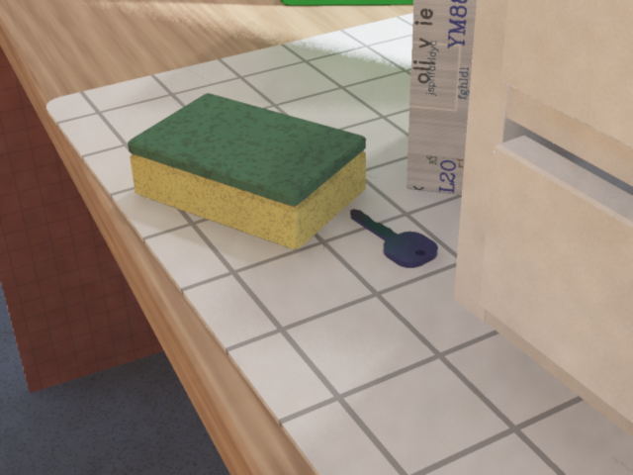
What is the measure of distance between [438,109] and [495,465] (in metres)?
0.162

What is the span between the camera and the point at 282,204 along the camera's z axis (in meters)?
0.372

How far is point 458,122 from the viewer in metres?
0.394

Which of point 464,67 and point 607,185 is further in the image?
point 464,67

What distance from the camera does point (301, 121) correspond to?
0.416m

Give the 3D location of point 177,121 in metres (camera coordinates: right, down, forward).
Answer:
(-0.061, -0.051, 0.418)

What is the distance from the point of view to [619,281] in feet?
0.851

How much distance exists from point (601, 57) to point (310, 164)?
16.3 centimetres

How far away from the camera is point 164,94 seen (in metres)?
0.504

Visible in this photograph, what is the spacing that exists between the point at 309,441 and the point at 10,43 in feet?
1.264

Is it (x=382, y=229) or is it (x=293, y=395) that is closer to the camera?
(x=293, y=395)

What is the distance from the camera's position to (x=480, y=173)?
1.036 ft

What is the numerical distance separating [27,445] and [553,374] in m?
1.272

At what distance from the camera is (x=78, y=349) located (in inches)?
60.71

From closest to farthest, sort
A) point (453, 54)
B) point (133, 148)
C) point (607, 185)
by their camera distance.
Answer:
point (607, 185) < point (453, 54) < point (133, 148)

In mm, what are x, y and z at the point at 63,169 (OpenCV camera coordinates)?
(-363, -97, 1369)

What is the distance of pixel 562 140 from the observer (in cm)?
27.8

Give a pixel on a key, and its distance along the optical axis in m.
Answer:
(401, 243), 0.379 m
